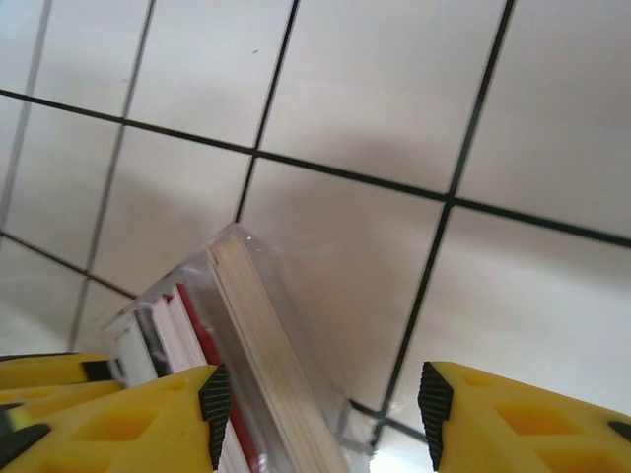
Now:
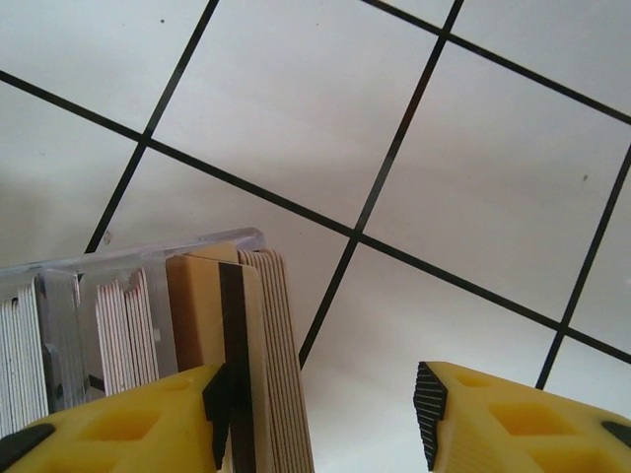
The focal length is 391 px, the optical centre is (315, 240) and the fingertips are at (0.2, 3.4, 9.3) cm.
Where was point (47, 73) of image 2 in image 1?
[173, 115]
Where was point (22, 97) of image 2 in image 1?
[160, 139]
